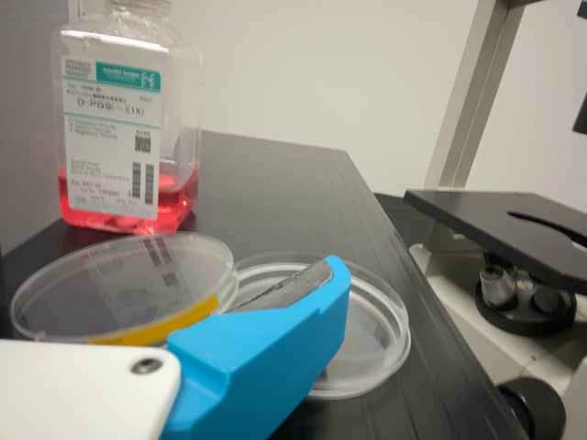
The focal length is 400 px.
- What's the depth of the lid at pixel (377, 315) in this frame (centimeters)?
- The depth is 20.4 cm.
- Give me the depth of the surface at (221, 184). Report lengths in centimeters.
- Approximately 39.2 cm.
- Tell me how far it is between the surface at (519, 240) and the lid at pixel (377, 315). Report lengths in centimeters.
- Roughly 15.6 cm.
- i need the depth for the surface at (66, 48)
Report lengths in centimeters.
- The depth is 22.3 cm.
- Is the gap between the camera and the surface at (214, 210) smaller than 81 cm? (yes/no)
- yes
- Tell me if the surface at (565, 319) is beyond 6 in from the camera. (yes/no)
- yes
